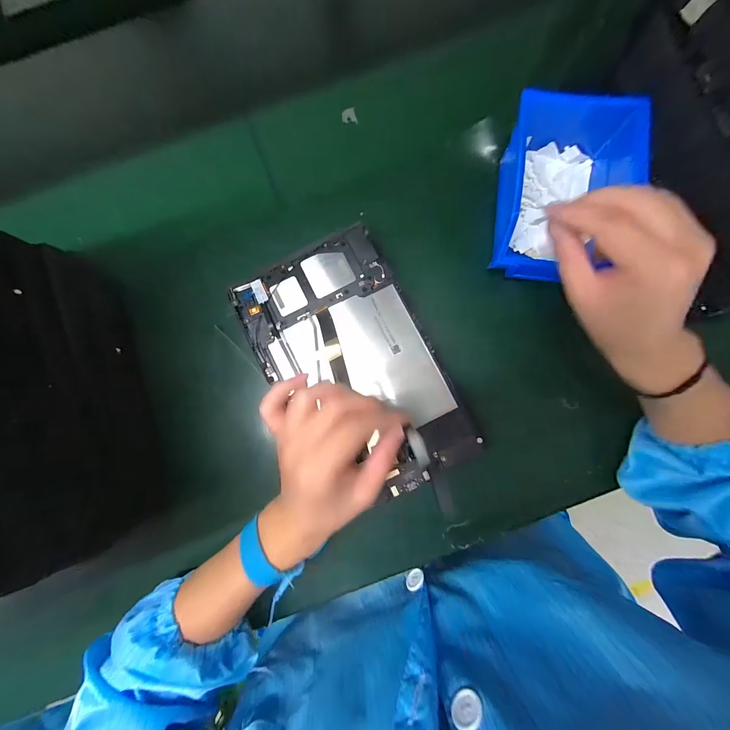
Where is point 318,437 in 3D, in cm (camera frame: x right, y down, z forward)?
(-2.9, 4.6, 19.7)

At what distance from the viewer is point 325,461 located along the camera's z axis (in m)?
0.19

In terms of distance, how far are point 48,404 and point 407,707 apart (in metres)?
0.32

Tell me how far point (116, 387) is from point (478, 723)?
14.87 inches

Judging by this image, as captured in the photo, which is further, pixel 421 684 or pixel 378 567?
pixel 378 567

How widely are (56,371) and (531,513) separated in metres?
0.44

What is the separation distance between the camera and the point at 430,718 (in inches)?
7.03

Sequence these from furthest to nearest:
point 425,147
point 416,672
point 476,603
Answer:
point 425,147 > point 476,603 > point 416,672

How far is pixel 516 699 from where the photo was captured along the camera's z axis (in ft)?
0.63

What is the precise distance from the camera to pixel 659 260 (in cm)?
17.9

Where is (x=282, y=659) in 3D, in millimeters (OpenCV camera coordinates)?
(-75, 268, 283)

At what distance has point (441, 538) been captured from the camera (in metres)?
0.29

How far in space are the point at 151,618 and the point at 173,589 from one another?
2.0 cm

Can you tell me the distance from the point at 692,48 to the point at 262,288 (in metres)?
0.38

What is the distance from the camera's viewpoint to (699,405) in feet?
0.79

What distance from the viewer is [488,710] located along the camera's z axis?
0.590ft

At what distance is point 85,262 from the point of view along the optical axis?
0.29m

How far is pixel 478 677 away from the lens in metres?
0.21

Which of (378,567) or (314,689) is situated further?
(378,567)

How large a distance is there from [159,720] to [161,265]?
1.336ft

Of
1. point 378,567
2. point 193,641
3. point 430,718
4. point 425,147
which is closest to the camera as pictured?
point 430,718

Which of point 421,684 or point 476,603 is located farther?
point 476,603

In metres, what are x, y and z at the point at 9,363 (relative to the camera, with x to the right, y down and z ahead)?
(-0.234, -0.001, 0.204)
